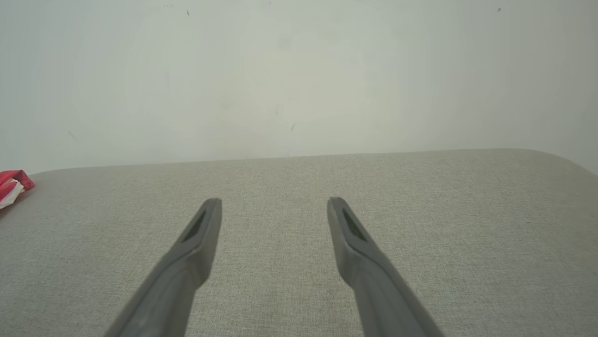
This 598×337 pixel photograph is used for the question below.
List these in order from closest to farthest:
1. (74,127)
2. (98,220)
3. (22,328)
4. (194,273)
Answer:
(194,273), (22,328), (98,220), (74,127)

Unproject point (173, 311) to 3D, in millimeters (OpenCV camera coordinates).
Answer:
(-31, 36, 63)

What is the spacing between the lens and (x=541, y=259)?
0.231m

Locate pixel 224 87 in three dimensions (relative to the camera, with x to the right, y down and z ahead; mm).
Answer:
(-154, -167, 549)

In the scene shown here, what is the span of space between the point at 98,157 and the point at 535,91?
3.194 ft

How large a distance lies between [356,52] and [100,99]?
0.562 meters

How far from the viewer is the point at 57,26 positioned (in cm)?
50.8

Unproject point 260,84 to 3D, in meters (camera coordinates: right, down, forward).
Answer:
(-0.077, -0.170, 0.541)

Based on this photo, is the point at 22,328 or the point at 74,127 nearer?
the point at 22,328

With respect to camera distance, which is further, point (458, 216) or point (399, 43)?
point (399, 43)

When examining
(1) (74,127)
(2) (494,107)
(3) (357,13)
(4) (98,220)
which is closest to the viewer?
(4) (98,220)

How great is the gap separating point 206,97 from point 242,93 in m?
0.078

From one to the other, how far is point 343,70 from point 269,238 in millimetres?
380

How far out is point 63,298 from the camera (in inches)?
8.50

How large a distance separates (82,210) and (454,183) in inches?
18.75

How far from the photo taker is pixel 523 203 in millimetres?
297

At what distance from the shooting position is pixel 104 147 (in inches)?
24.76

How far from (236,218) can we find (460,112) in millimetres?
491

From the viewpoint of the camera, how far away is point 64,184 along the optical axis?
410 mm

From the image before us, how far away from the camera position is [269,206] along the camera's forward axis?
311mm

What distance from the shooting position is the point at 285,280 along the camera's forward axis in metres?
0.222

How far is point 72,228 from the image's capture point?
0.295 metres

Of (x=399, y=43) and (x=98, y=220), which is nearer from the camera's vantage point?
(x=98, y=220)
